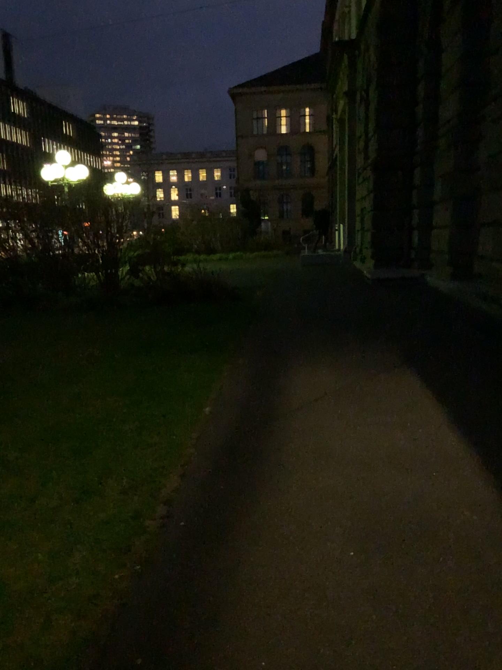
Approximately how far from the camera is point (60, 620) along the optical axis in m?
2.12

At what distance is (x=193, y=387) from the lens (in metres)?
4.99

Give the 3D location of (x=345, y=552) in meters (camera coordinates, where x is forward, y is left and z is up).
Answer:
(2.48, -0.43, -1.00)

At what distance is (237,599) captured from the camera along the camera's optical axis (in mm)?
2219

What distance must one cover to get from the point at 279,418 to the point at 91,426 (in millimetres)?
1406

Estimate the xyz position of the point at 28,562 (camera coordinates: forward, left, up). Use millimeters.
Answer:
(2469, 985, -1046)

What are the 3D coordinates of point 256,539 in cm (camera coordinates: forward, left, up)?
(263, -3, -100)

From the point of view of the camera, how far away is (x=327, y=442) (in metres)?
3.72

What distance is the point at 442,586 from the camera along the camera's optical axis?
7.32 ft

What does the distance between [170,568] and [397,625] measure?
98 cm

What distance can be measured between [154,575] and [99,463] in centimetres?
125

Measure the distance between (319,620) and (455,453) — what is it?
5.76ft

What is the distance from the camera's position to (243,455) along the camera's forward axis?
3582 mm

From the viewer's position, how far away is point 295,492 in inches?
121

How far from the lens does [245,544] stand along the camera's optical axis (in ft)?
8.51

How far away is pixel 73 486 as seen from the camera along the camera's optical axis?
3193 mm

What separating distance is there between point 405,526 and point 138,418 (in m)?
2.28
